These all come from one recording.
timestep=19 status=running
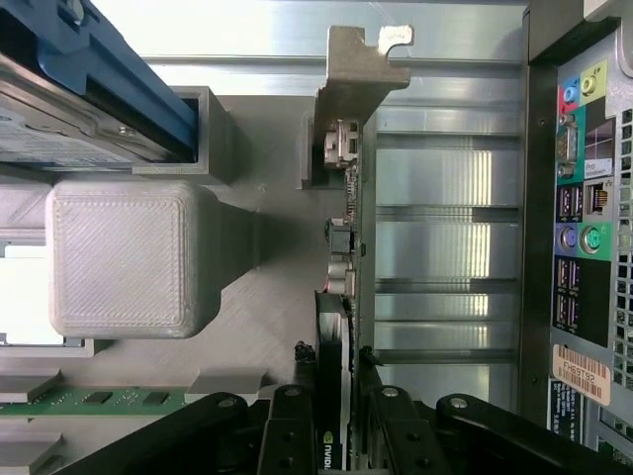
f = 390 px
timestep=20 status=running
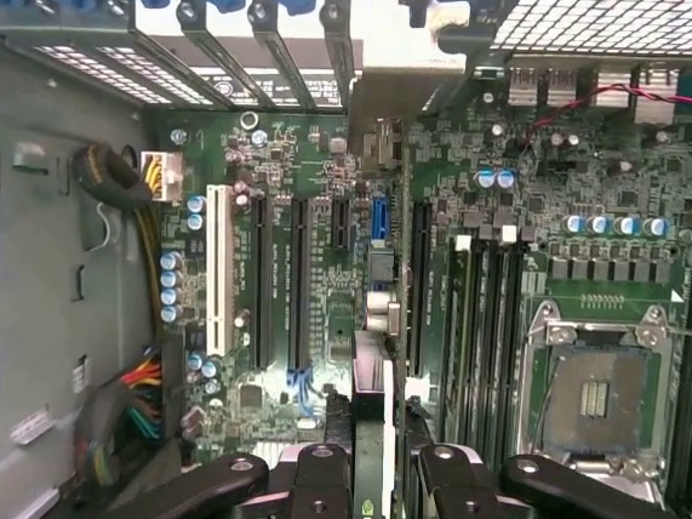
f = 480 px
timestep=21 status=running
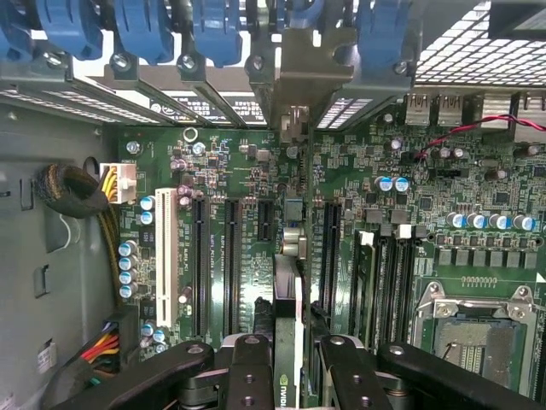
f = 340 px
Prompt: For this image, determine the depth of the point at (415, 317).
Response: 0.213 m

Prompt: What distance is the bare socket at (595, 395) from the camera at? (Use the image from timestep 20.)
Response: 0.248 m

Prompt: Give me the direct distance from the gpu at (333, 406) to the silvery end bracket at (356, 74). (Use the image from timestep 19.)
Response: 0.104 m

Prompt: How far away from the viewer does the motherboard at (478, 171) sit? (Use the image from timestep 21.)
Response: 0.203 m

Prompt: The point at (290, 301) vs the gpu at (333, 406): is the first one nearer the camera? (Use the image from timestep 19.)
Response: No

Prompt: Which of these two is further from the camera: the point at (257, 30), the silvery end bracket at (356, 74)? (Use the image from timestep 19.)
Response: The point at (257, 30)

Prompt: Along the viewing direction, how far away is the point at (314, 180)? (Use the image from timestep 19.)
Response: 0.192 m

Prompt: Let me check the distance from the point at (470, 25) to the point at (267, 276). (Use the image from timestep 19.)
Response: 0.178 m

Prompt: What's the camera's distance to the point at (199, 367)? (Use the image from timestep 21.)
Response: 0.093 m

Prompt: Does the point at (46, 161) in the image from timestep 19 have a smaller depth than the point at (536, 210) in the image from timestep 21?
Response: Yes

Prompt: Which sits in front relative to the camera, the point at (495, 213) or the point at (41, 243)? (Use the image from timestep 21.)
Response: The point at (41, 243)

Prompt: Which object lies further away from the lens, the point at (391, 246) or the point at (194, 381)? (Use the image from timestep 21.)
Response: The point at (391, 246)

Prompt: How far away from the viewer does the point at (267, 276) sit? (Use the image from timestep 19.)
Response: 0.211 m

